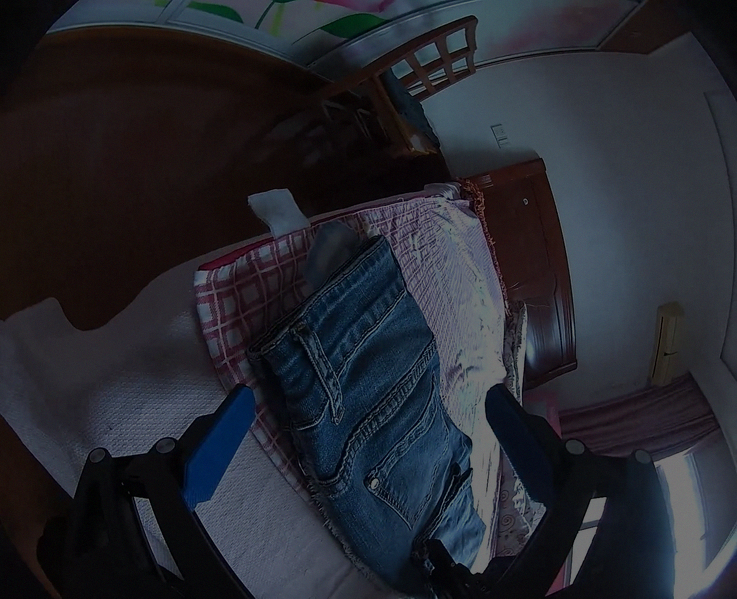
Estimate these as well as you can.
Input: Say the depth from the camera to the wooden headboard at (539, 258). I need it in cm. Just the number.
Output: 174.9
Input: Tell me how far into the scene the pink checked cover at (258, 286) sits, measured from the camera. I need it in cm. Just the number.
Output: 12.3
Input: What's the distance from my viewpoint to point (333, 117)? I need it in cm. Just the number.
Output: 102.2
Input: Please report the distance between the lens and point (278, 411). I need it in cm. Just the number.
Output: 12.1
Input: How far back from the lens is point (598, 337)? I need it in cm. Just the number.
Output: 185.9
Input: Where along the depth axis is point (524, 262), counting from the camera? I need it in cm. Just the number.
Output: 178.6
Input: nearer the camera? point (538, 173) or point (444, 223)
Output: point (444, 223)
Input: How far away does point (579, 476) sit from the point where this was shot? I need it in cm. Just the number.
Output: 4.7
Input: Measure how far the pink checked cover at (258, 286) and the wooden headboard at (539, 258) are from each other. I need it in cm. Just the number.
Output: 210.0
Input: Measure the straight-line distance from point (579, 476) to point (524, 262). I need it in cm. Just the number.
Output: 207.0
